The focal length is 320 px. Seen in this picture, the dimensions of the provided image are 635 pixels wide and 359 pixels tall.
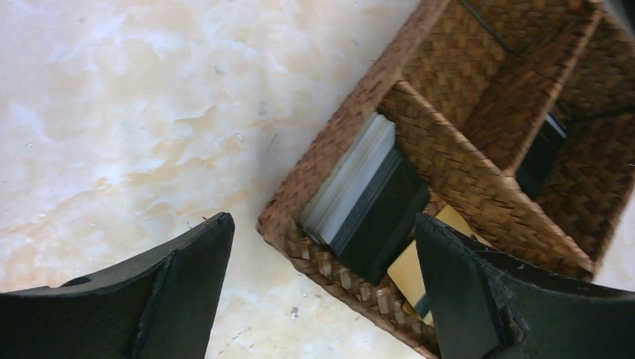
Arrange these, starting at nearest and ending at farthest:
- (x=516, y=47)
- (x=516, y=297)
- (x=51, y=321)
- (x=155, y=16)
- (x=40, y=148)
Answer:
(x=51, y=321) → (x=516, y=297) → (x=40, y=148) → (x=155, y=16) → (x=516, y=47)

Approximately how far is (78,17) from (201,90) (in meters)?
0.081

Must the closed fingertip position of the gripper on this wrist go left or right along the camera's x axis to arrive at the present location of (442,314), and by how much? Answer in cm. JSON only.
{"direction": "right", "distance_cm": 4.2}

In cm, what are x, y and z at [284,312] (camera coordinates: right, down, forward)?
(-2.7, 9.3, 22.6)

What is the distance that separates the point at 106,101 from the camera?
0.197 meters

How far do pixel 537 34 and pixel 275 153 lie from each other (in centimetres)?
23.5

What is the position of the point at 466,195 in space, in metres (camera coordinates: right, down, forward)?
(0.103, 0.012, 0.232)

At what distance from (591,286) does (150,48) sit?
0.243 meters

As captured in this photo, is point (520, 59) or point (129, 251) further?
point (520, 59)

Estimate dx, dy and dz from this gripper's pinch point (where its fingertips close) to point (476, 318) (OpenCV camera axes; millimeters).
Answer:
(43, 19, -60)

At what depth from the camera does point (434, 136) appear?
0.196 meters

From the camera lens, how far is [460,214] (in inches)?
10.51

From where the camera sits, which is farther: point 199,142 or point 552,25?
point 552,25

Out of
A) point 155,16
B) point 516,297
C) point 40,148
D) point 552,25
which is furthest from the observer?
point 552,25

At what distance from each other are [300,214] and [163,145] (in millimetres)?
103

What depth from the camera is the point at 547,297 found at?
6.2 centimetres

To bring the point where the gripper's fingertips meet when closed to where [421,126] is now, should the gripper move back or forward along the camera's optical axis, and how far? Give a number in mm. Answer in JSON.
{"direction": "forward", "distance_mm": 47}

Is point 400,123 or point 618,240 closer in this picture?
point 400,123

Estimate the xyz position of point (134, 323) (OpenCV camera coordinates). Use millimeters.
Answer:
(-43, 33, 72)

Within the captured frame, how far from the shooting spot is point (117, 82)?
200mm

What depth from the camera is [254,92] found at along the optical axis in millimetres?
226

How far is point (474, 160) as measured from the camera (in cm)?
19.0

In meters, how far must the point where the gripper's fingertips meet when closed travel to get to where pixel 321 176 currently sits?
0.029

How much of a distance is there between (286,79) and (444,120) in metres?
0.115

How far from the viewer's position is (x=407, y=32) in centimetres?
21.7

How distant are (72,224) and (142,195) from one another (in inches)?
1.61

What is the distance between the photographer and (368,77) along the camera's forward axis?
22.7cm
